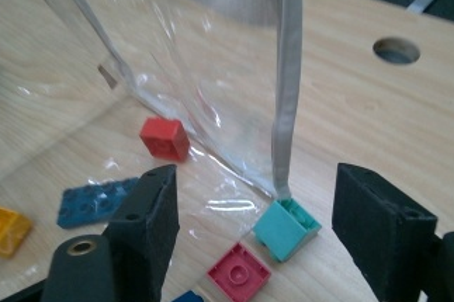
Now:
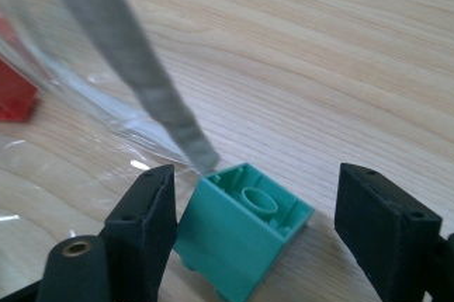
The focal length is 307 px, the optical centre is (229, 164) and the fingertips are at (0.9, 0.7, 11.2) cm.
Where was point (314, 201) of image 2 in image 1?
[325, 224]
